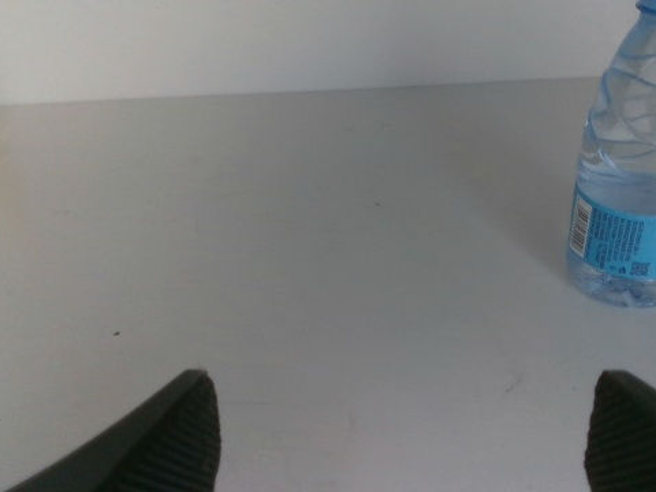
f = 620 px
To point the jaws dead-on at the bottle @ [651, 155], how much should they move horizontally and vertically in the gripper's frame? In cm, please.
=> 11.9 cm to the right / 1.1 cm up
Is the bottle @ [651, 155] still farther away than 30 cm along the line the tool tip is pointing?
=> no
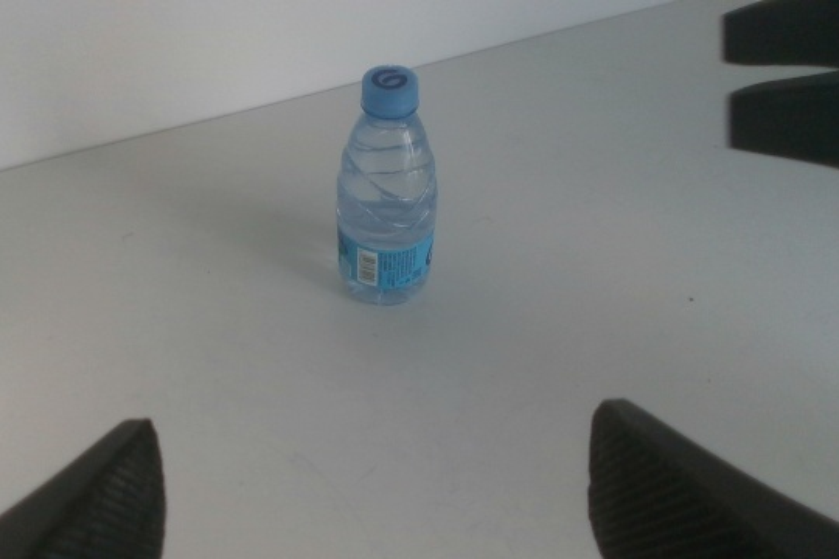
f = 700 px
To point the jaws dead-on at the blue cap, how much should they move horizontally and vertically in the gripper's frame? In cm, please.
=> 1.2 cm to the right / 3.3 cm up
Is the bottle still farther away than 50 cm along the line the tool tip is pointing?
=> no
